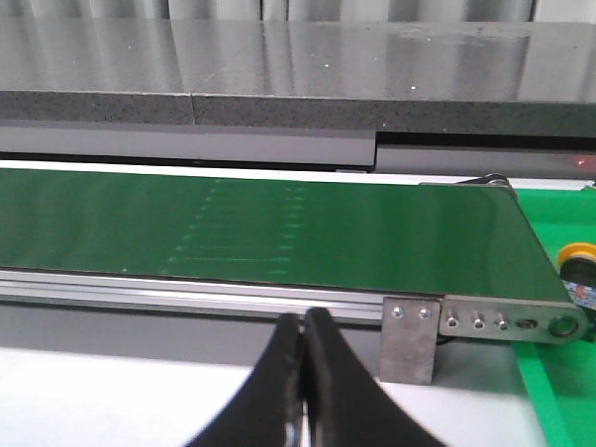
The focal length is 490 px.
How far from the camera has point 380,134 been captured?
0.60 metres

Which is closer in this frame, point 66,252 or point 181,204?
point 66,252

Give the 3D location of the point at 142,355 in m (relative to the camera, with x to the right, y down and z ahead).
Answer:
(-0.110, 0.093, 0.348)

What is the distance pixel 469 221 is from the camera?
1.193 feet

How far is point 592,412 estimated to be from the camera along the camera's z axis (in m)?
0.30

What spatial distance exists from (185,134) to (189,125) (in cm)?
2.5

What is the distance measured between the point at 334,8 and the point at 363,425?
120.5 cm

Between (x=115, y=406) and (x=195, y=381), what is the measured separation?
50 millimetres

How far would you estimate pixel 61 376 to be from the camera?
333 mm

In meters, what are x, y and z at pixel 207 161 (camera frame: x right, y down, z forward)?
(-0.118, -0.081, 0.633)

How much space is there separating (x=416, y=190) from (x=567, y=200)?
0.18 meters

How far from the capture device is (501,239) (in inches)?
13.44

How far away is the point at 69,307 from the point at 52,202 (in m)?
0.09

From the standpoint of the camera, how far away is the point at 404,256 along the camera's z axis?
32.5 centimetres

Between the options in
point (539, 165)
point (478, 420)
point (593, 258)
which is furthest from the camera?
point (539, 165)

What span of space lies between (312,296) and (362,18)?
99.7 cm

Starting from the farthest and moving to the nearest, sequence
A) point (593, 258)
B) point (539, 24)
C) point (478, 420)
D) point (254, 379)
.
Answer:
point (539, 24), point (593, 258), point (478, 420), point (254, 379)

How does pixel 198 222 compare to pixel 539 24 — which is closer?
pixel 198 222

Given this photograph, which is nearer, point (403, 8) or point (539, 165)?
point (539, 165)

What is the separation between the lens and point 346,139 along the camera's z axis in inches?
23.39

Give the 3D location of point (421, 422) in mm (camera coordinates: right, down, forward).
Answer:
(74, 120, 298)

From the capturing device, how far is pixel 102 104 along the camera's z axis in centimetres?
59.4

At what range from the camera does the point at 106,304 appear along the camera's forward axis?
0.33m
